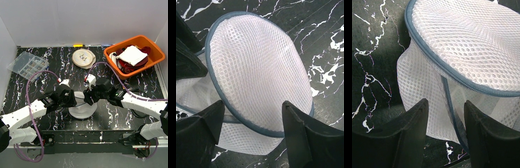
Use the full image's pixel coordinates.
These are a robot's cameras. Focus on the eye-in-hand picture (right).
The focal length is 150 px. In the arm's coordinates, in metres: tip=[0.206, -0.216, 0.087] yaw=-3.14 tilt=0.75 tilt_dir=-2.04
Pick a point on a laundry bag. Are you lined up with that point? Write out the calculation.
Laundry bag: at (485, 47)
Spot straight below the gripper: (445, 102)
Offset right in the picture ≈ 0.022 m
Offset up in the picture ≈ 0.052 m
Picture right, in the arm's axes = (cos(yaw), sin(yaw)) = (cos(-3.14), sin(-3.14)) = (-1.000, -0.002)
Picture up, in the arm's axes = (-sin(yaw), cos(yaw)) = (0.002, -1.000)
Move = offset right * picture right + offset up * picture up = 0.022 * (-1.000, -0.002) + 0.052 * (0.002, -1.000) = (-0.022, -0.052) m
Goal = tip + move = (0.206, -0.216) + (-0.022, -0.052) = (0.184, -0.268) m
Distance to move = sqrt((-0.022)^2 + (-0.052)^2) = 0.056 m
Lined up (within 0.02 m)? 0.056 >= 0.02, so no
